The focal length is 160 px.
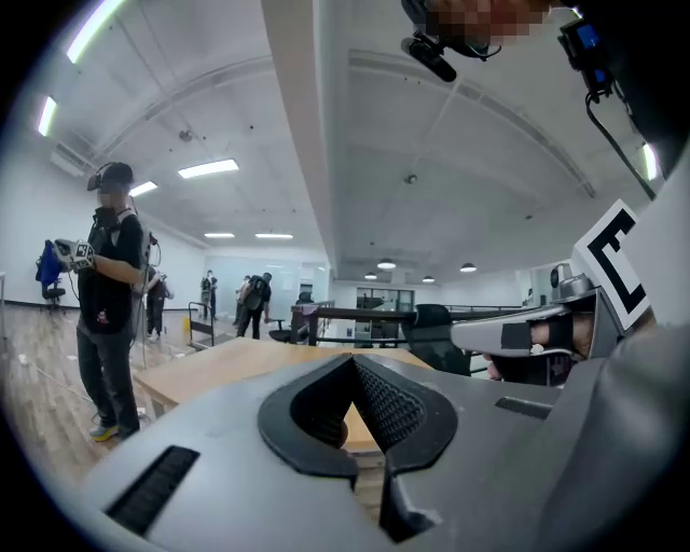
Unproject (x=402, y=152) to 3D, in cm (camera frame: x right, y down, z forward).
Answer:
(92.5, -207.3, 229.8)

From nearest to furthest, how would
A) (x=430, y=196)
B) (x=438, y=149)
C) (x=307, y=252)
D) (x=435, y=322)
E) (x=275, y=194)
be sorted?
(x=435, y=322)
(x=438, y=149)
(x=430, y=196)
(x=275, y=194)
(x=307, y=252)

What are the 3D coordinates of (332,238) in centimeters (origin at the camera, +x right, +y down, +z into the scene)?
(-29.3, -68.5, 304.2)

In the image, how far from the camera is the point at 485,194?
269.3cm

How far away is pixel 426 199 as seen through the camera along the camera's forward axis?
3.280 meters

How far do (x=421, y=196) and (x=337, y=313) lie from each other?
3307mm

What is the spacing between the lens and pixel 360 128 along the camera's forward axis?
197.7 cm

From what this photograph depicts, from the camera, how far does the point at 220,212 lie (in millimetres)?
4306

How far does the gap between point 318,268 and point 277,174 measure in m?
3.583

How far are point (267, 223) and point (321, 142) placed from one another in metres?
5.027

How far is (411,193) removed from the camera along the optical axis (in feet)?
10.415

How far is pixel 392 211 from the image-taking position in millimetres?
3843

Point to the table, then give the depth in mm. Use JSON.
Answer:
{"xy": [215, 367], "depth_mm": 556}

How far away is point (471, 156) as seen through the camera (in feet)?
6.604

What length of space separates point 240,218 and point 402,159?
5.155 metres

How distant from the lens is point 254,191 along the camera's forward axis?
141.45 inches

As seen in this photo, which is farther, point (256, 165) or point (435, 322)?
point (256, 165)

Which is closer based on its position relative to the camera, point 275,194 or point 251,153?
point 251,153
